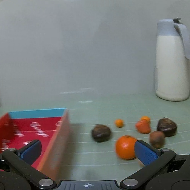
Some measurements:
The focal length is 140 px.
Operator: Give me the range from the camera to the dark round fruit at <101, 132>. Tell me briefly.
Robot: The camera is 10.7in from the dark round fruit at <101, 132>.
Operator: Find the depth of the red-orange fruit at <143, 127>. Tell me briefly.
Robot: About 11.2in from the camera.
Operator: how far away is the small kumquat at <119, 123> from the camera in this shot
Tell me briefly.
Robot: The depth is 12.4in.
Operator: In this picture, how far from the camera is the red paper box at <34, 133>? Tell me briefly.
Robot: 12.5in from the camera.
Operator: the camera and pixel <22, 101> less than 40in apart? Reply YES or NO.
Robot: YES
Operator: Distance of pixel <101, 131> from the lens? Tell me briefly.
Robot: Looks like 10.8in.
